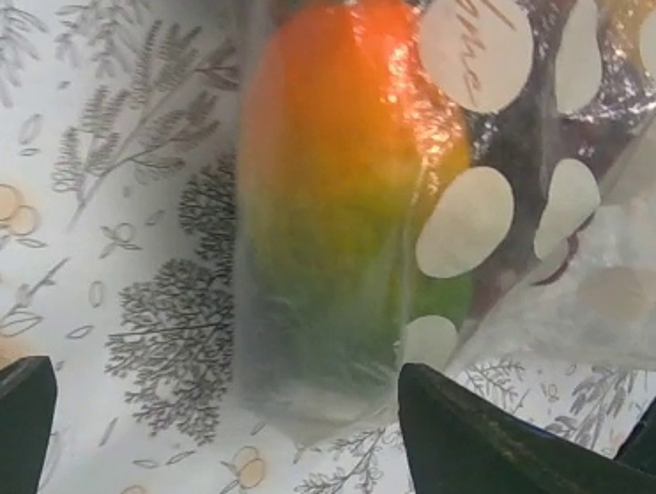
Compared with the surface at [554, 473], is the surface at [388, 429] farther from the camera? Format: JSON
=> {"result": true}
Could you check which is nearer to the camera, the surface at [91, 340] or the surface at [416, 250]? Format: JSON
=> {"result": "surface at [416, 250]"}
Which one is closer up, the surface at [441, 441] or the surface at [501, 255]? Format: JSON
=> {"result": "surface at [441, 441]"}
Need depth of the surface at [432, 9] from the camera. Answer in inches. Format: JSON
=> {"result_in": 6.4}
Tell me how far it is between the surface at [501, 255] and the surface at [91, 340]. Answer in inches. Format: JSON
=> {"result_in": 4.6}
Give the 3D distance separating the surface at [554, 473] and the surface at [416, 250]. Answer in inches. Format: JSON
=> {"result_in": 3.3}
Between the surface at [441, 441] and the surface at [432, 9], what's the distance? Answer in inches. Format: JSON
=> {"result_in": 3.7}
